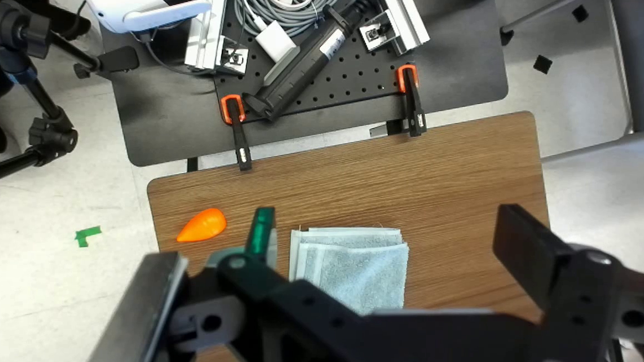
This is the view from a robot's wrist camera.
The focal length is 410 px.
Q1. Along the viewing direction, how far away is the black bench at pixel [458, 66]?
1: 162.9 cm 2: 41.4 cm 3: 65.4 cm 4: 103.2 cm
A1. 3: 65.4 cm

Q2. From the camera, how far is the orange toy at pixel [203, 226]?
1: 59.1 cm 2: 40.7 cm
A2. 1: 59.1 cm

Q3. Is the camera more than 30 cm away from the brown tabletop at pixel [463, 171]?
1: Yes 2: No
A3. 1: Yes

Q4. Would you say the point at [483, 279] lies more than 100 cm from where the camera is?
1: Yes 2: No
A4. 2: No

Q5. Depth of the point at [292, 304] from the viewer?
1: 2.4 cm 2: 3.7 cm 3: 9.0 cm 4: 5.8 cm
A5. 3: 9.0 cm

Q6. Measure how far the folded towel at pixel [358, 267] and the point at [67, 219] are from each other.
1: 202.2 cm 2: 109.2 cm
A6. 2: 109.2 cm

Q7. I'm trying to figure out if the point at [56, 230] or the point at [476, 42] is closer to the camera. Which?
1: the point at [476, 42] 2: the point at [56, 230]
A7. 1: the point at [476, 42]

Q8. Of the two, the point at [354, 51] and the point at [67, 219], which one is farther back?
1: the point at [354, 51] 2: the point at [67, 219]
A8. 2: the point at [67, 219]

